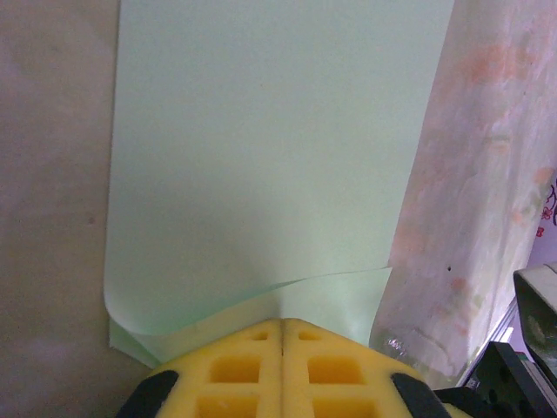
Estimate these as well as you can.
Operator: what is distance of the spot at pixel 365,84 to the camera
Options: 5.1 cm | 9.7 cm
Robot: 9.7 cm
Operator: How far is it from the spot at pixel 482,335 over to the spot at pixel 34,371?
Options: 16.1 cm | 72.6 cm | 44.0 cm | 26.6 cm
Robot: 44.0 cm
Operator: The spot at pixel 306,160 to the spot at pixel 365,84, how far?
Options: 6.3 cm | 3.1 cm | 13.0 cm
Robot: 3.1 cm
